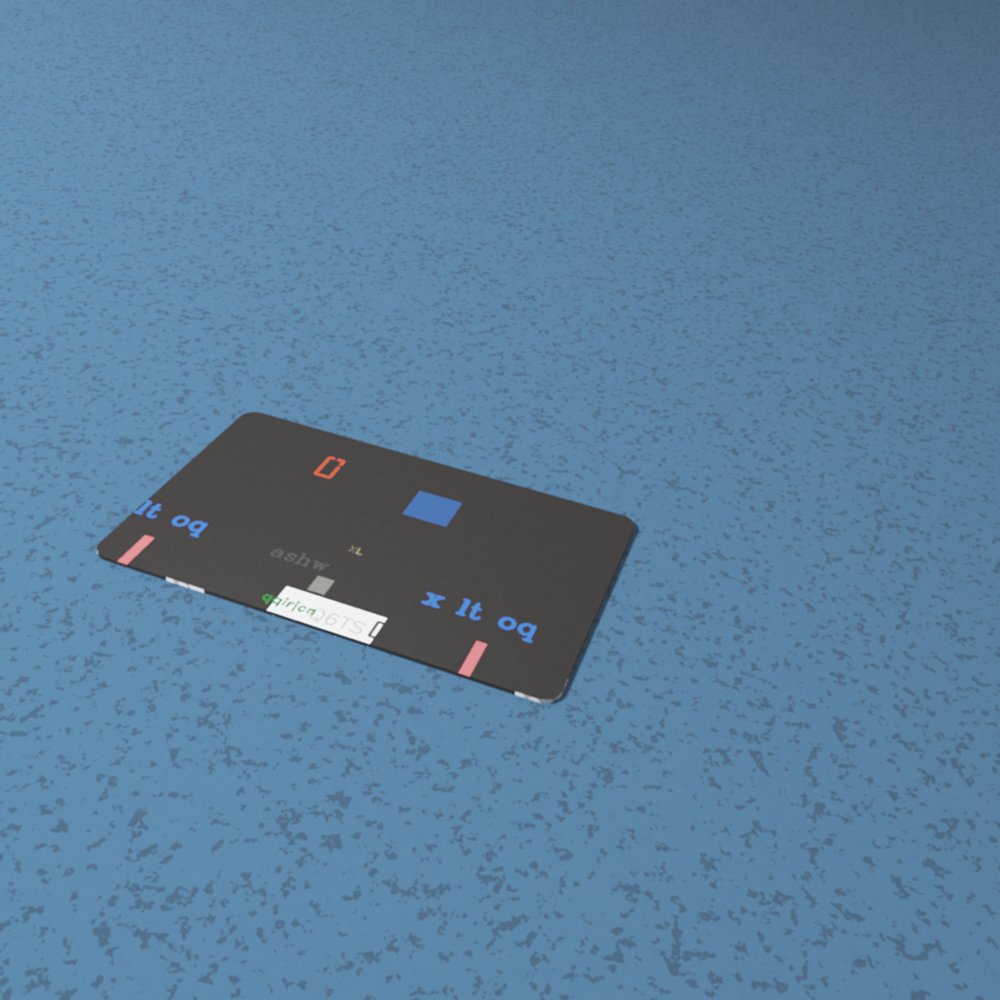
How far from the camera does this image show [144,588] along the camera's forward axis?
18.8cm

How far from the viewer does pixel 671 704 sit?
17.7 centimetres

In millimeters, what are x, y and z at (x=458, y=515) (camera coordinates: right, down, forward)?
(-8, 3, 211)

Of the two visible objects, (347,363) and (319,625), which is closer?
(319,625)

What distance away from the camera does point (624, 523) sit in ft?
0.70

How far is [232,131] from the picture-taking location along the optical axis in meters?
0.38

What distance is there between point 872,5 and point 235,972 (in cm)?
69.0

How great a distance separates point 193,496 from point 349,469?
31mm

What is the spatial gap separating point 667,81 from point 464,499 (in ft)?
1.09

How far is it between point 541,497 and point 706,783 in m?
0.07

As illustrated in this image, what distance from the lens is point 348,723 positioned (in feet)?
0.55

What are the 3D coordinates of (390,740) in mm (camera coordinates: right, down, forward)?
(-16, 36, 166)

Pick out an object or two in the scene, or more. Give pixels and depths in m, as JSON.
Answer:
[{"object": "card", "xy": [383, 551], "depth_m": 0.200}]

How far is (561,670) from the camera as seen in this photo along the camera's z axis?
0.18 meters

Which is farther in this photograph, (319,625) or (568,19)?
(568,19)

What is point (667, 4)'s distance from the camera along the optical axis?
2.014 feet

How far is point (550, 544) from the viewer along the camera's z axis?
0.21 m

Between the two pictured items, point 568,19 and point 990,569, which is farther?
point 568,19
